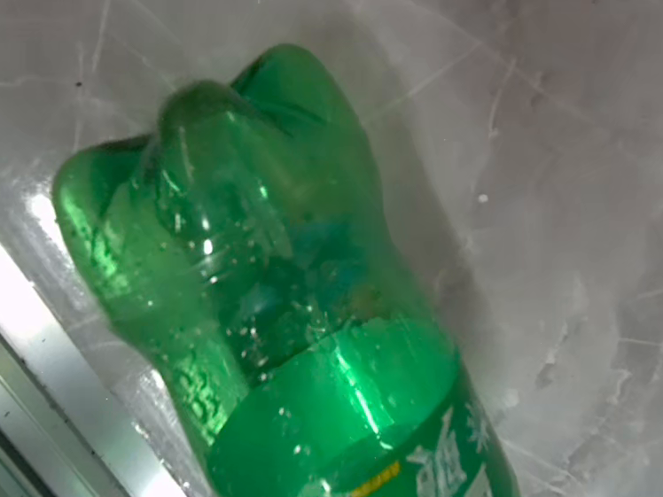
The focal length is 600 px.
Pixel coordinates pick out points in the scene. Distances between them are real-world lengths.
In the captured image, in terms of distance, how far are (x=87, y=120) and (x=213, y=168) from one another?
2.70 inches

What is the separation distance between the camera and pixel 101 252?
102mm

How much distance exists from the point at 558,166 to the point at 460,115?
0.031 metres

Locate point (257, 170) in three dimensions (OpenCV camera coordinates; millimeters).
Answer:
(-12, -12, 99)

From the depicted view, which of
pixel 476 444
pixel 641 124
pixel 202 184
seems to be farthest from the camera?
pixel 641 124

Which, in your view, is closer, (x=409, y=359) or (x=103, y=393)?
(x=409, y=359)

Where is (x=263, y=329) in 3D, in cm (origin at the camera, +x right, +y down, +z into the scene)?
(-1.2, 1.3, 10.3)

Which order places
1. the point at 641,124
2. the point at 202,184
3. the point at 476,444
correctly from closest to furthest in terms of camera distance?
the point at 202,184 < the point at 476,444 < the point at 641,124

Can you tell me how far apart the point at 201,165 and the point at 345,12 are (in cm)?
7.2

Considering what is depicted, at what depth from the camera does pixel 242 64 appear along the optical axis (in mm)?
148

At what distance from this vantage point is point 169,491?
0.184 metres

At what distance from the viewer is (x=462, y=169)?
159 mm

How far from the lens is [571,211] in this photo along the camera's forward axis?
16.4 cm

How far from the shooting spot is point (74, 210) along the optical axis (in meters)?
0.103

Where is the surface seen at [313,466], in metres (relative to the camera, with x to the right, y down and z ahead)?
(-0.003, 0.036, 0.105)

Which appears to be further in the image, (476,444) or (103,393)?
(103,393)

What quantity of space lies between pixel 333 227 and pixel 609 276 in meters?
0.101

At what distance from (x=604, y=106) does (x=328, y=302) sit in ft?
0.332

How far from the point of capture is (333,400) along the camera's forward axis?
0.105m

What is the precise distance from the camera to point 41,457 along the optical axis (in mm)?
183

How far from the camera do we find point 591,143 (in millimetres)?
161

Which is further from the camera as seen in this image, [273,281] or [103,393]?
[103,393]

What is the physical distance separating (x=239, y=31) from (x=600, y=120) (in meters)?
0.097
